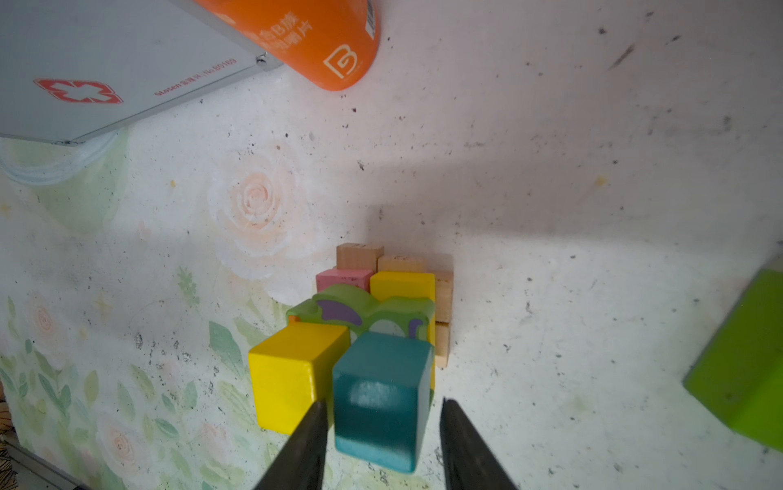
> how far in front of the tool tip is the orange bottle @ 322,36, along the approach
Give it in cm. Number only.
8.6
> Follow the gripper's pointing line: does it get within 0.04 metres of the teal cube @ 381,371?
Yes
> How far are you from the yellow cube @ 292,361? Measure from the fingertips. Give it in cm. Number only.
3.5
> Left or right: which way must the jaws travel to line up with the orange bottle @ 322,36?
left
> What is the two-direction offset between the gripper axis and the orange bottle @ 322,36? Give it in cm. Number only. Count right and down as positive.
(-2.5, -11.5)
